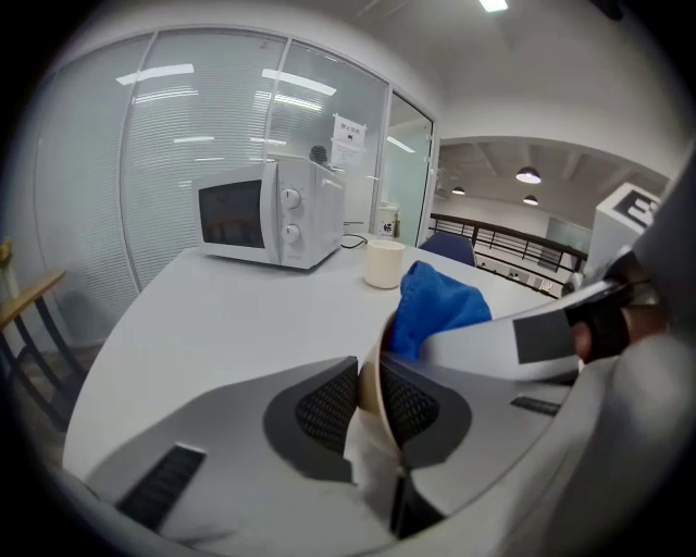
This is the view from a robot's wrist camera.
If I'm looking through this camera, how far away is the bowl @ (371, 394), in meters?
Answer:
about 0.083 m
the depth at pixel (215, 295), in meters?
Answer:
about 0.259 m
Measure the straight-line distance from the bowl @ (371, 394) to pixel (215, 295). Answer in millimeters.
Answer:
about 332 mm
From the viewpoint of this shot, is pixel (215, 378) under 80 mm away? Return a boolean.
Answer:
false
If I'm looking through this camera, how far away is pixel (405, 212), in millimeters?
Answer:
about 2012 mm
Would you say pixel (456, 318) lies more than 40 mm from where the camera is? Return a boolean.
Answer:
true
